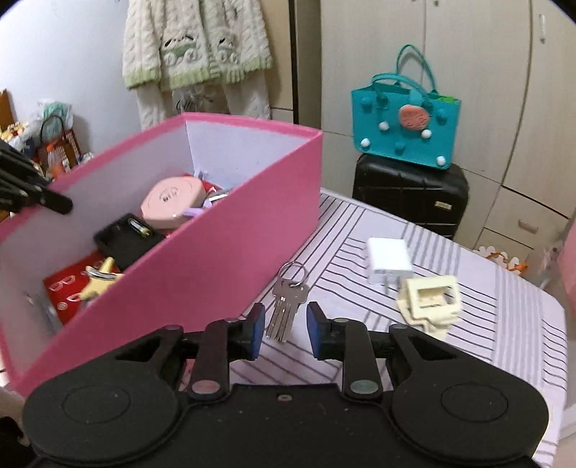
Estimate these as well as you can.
Operator: The black suitcase at (410, 194) — depth, in cm? Answer in a sentence.
Robot: It's roughly 70.6 cm from the lens.
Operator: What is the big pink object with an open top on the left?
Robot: It is an open box with various small items inside.
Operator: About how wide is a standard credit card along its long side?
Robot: About 8.6 cm
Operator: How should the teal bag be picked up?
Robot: By its handles, lifting gently
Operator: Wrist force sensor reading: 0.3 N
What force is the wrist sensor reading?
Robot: 0.3 N
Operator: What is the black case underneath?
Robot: A teal bag
